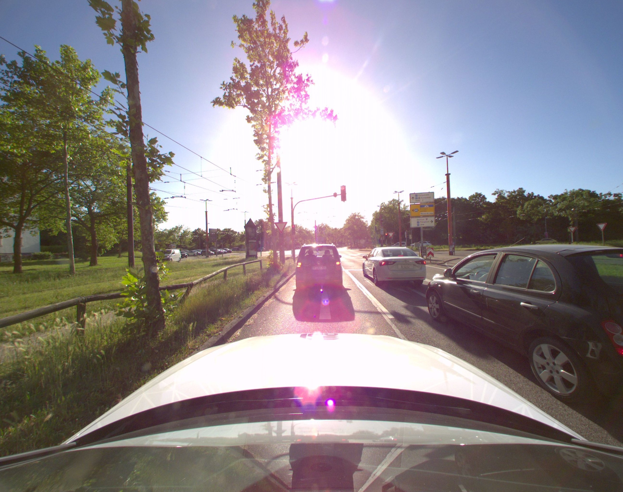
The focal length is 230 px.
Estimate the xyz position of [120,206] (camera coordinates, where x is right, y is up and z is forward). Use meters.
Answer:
(-19.30, 3.68, 23.00)

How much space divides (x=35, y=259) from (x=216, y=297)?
4979 cm

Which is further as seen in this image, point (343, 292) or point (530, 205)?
point (530, 205)

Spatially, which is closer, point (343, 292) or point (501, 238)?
point (343, 292)

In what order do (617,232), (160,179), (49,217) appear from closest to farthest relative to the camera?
(160,179) → (49,217) → (617,232)

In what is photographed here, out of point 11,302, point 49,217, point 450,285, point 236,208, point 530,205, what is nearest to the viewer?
point 450,285

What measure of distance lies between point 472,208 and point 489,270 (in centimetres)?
6786

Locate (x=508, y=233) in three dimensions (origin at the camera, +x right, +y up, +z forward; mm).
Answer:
(49564, 2761, 59856)

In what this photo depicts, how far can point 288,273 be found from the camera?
39.5 ft

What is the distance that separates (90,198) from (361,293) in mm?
30940

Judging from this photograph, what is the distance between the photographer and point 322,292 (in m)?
7.74

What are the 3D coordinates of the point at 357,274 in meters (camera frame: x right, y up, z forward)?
(2.23, -1.56, 12.43)

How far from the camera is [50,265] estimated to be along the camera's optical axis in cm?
2937

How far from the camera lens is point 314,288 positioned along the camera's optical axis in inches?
331

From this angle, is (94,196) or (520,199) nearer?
(94,196)

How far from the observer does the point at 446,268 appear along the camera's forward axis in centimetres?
416

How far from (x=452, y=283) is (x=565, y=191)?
43.2 meters

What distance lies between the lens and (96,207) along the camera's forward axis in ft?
80.5

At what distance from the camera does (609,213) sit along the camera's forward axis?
50.1 m

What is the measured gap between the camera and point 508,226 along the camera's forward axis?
57551 mm

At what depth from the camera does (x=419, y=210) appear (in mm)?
22145

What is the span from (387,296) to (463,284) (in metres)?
3.20

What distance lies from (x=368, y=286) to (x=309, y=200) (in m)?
10.7
